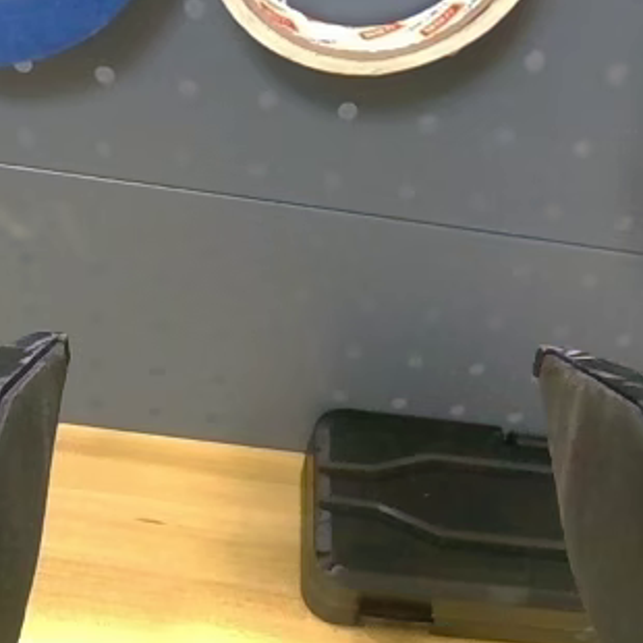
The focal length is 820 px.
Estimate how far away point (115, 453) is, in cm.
34.3
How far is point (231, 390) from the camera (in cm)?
33.2
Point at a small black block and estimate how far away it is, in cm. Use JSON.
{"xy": [436, 542], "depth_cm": 29.5}
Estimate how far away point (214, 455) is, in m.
0.350
